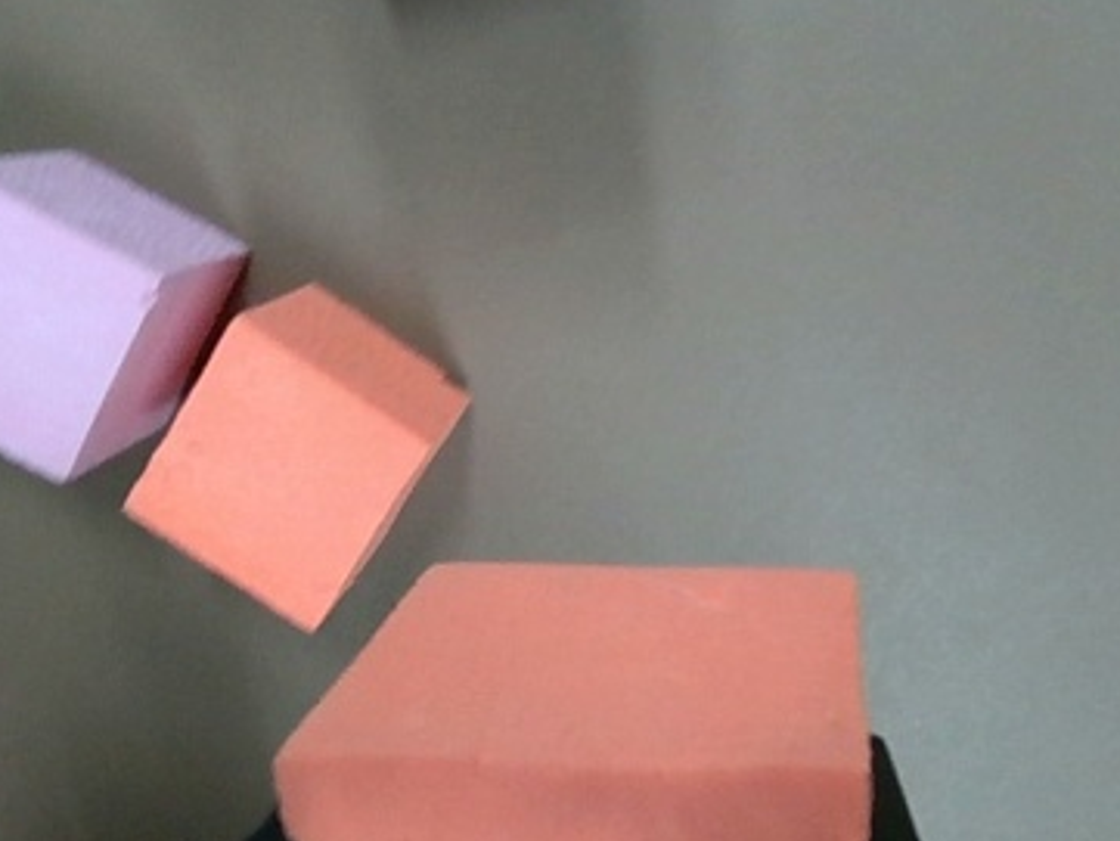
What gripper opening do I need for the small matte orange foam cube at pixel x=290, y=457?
6.0 centimeters
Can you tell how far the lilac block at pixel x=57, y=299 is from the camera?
30.0 centimeters
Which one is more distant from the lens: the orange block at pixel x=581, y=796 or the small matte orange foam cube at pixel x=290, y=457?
the small matte orange foam cube
